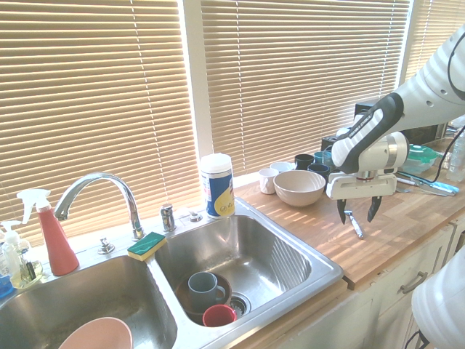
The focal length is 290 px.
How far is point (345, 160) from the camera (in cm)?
67.1
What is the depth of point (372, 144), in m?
0.604
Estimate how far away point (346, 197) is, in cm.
84.8
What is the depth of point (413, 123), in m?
0.521
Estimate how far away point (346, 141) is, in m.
0.659
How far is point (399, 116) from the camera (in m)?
0.521
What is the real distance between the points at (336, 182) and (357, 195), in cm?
8.2
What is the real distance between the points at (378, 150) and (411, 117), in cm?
16.1
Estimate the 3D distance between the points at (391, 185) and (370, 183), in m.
0.064
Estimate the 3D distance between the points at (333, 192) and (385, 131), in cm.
31.1
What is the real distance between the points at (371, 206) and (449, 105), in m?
0.473
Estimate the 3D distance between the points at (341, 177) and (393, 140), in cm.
18.7
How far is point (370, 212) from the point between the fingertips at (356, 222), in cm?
5.1
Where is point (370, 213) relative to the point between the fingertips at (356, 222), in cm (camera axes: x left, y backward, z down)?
-3.8, 1.7, -3.0
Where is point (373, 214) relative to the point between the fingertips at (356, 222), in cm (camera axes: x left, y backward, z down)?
-4.4, 2.3, -2.9
